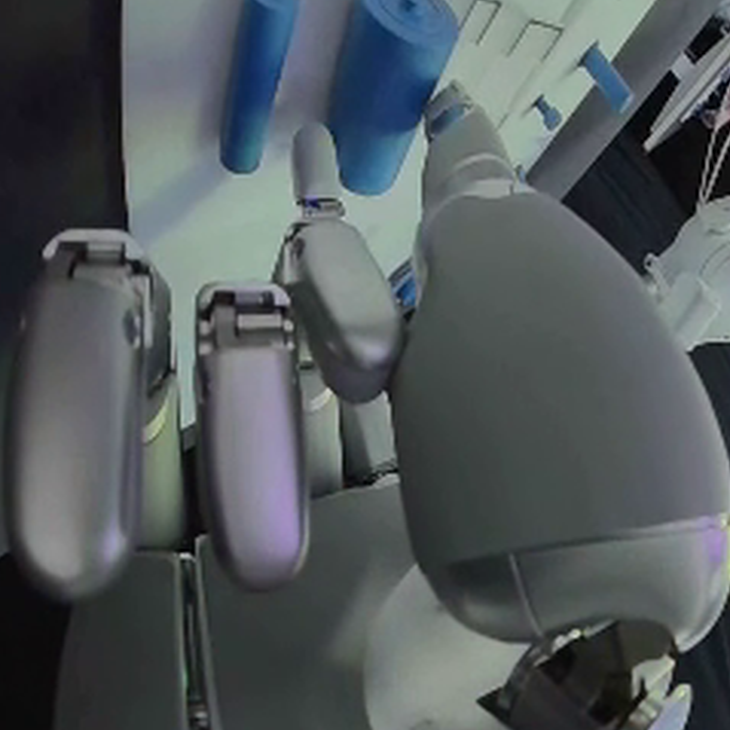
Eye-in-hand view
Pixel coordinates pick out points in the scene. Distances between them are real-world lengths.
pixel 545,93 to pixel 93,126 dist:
0.262 m
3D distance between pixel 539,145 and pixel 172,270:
0.318 m
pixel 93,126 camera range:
0.092 m
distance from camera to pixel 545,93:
0.232 m
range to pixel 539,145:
0.327 m
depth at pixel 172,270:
0.162 m
